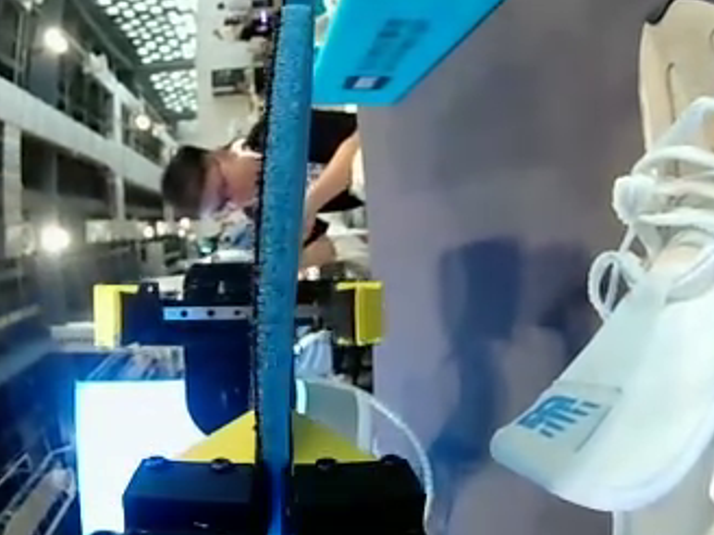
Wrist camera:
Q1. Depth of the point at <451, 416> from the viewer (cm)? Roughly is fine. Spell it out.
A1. fifty-six centimetres

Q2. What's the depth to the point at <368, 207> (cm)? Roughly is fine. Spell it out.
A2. eighty-eight centimetres

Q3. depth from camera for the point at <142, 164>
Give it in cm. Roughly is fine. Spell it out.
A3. seven hundred seventy-one centimetres

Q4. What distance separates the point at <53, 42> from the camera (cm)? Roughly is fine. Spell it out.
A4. six hundred four centimetres

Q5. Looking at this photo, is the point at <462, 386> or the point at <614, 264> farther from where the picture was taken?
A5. the point at <462, 386>

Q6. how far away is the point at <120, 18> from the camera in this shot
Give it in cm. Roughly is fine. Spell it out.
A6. six hundred seventy centimetres

